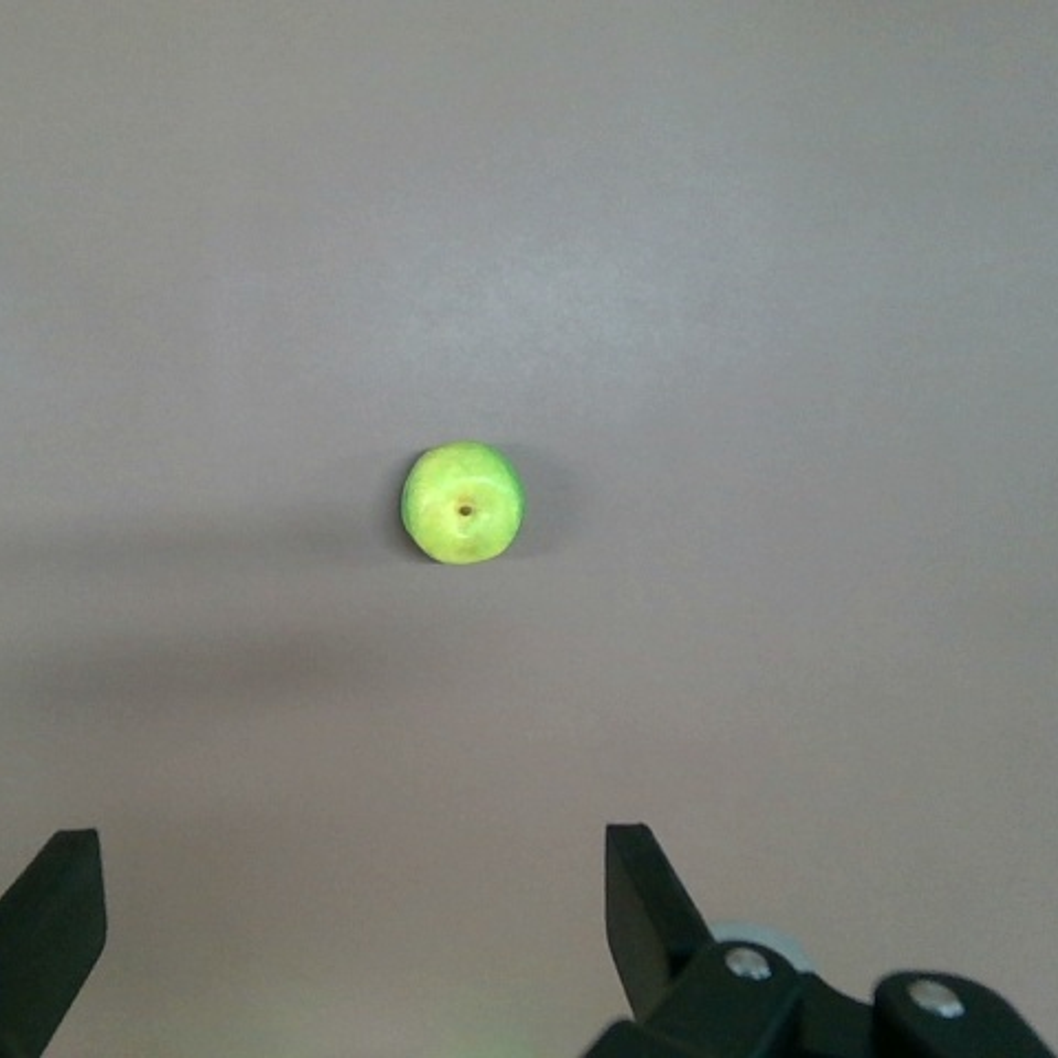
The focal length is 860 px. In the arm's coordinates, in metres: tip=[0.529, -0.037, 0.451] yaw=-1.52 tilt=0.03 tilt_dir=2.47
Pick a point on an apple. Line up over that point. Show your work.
Apple: at (461, 497)
Where the gripper would land: (401, 529)
Offset right in the image ≈ 0.040 m
Offset up in the image ≈ 0.029 m
Image right, in the arm's axes = (cos(yaw), sin(yaw)) = (cos(-1.52), sin(-1.52)) = (0.051, -0.999)
Image up, in the arm's axes = (-sin(yaw), cos(yaw)) = (0.999, 0.051)
Move = offset right × image right + offset up × image up = 0.040 × (0.051, -0.999) + 0.029 × (0.999, 0.051) = (0.031, -0.038) m
New position = tip + move = (0.529, -0.037) + (0.031, -0.038) = (0.560, -0.075) m
Length of the move = √(0.031² + (-0.038)²) = 0.049 m
Lined up to begin with (within 0.02 m)? 0.049 ≥ 0.02, so no
